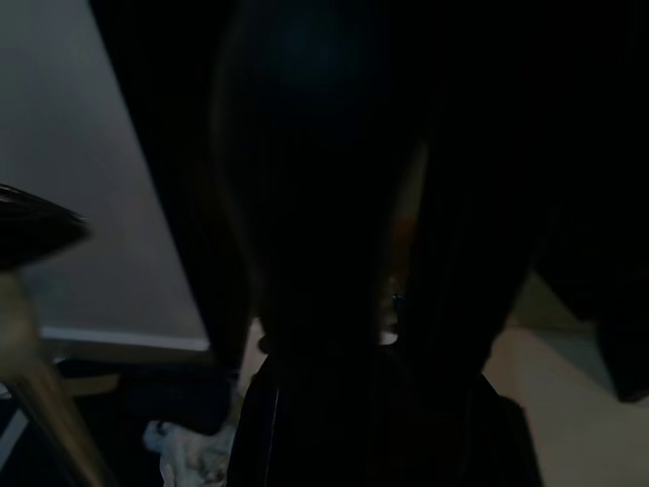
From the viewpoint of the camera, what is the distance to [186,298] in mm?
651

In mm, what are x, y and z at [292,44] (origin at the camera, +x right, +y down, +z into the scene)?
(-4, -29, 61)

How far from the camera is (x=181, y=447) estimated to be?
0.690m

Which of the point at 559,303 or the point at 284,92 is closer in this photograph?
the point at 284,92

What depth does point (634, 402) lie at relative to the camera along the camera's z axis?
783mm

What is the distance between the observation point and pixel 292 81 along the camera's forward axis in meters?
0.061

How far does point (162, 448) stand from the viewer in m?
0.696

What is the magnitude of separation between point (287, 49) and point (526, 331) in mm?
945

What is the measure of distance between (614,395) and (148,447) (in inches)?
34.91

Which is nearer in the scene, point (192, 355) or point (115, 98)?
point (115, 98)

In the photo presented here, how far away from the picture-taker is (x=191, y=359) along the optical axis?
78.2cm

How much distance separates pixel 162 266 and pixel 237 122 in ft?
1.825

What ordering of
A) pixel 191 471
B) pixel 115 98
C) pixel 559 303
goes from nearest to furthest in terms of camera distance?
1. pixel 115 98
2. pixel 191 471
3. pixel 559 303

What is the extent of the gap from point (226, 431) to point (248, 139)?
731mm

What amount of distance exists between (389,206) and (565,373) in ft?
3.066

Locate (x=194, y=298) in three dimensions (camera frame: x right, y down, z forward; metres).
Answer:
(-0.198, 0.092, 0.647)

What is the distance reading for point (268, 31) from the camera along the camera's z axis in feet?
0.206

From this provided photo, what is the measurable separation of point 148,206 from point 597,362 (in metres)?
0.899

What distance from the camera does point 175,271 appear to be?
1.930 feet

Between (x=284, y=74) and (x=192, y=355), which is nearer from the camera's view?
(x=284, y=74)

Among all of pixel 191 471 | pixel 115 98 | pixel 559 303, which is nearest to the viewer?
pixel 115 98

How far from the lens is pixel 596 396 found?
0.791 metres

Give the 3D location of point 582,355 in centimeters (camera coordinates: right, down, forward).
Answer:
(54.8, 23.9, 83.5)
